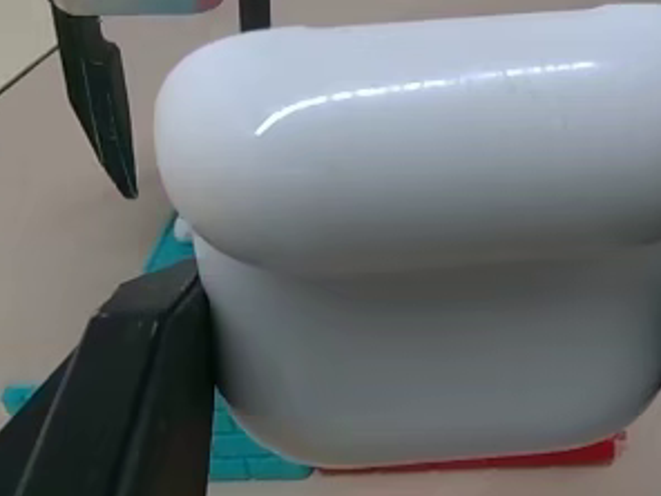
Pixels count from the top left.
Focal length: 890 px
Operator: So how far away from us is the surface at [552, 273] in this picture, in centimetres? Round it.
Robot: Its depth is about 8 centimetres.
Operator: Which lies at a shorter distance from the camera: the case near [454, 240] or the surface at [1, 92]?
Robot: The case near [454, 240], it seems.
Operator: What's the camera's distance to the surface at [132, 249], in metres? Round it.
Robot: It's roughly 0.31 metres from the lens.
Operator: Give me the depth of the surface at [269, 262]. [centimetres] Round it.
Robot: It's about 8 centimetres away.
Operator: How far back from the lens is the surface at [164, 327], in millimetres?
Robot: Roughly 81 millimetres from the viewpoint.
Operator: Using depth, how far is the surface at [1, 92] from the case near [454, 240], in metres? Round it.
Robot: I'd say 0.45 metres.
